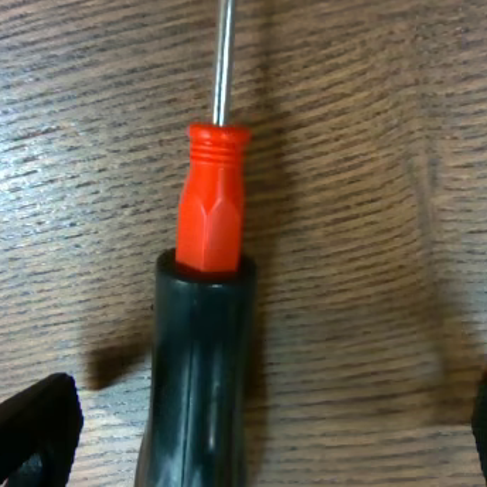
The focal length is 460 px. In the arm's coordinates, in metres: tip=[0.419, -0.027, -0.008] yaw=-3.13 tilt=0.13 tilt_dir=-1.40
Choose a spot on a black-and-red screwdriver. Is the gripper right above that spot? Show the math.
Black-and-red screwdriver: pixel (193, 446)
Spot straight below the gripper: (275, 387)
Offset right in the picture ≈ -0.015 m
Offset up in the picture ≈ -0.001 m
Picture right, in the arm's axes = (cos(yaw), sin(yaw)) = (cos(-3.13), sin(-3.13)) = (-1.000, -0.012)
Picture up, in the arm's axes = (-sin(yaw), cos(yaw)) = (0.012, -1.000)
Move = offset right * picture right + offset up * picture up = -0.015 * (-1.000, -0.012) + (-0.001) * (0.012, -1.000) = (0.015, 0.001) m
Goal = tip + move = (0.419, -0.027) + (0.015, 0.001) = (0.434, -0.026) m
Distance to move = sqrt(0.015^2 + 0.001^2) = 0.015 m
Lined up (within 0.02 m)? 0.015 < 0.02, so yes
